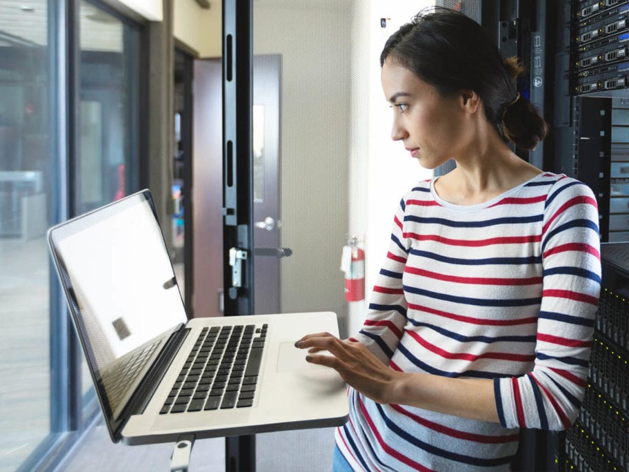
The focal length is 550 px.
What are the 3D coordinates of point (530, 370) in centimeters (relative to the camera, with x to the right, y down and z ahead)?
(30, 19, 76)

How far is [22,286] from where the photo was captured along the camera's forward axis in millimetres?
2009

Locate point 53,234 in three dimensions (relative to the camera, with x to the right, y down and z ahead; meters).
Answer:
(-0.33, 0.00, 0.71)

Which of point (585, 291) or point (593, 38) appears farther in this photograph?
point (593, 38)

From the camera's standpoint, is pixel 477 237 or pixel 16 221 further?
pixel 16 221

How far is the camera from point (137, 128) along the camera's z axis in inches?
125

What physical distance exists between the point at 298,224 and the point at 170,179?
1921mm

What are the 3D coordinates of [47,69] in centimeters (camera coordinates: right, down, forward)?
(-104, -65, 216)

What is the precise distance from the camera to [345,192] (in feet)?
5.23

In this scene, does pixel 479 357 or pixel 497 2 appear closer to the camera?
pixel 479 357

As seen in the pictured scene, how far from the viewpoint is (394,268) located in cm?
91

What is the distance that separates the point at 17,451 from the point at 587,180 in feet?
6.67

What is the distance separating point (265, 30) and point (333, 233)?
62 centimetres

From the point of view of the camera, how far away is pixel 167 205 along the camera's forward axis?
3.29 metres

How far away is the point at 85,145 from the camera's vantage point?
8.64 ft

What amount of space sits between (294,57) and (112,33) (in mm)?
1697

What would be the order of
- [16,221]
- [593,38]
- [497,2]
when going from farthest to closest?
[16,221] → [497,2] → [593,38]

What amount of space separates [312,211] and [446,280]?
0.84 metres

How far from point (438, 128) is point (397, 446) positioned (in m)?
0.49

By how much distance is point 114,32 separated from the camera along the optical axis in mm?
2883

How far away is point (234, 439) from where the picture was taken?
1.61m

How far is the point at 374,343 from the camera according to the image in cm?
90

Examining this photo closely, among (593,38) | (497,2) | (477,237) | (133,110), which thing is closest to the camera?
(477,237)
